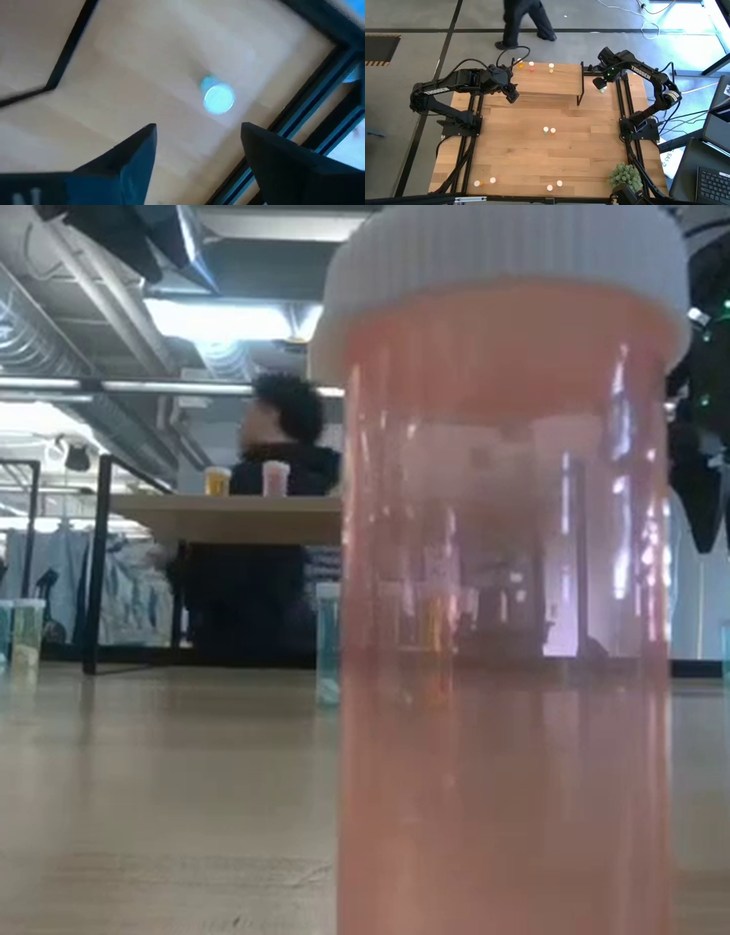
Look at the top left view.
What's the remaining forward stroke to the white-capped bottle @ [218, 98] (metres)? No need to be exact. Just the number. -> 0.05
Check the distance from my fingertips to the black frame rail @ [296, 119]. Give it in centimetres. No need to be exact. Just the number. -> 16
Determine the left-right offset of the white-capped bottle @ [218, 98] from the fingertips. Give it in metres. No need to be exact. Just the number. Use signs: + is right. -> +0.02
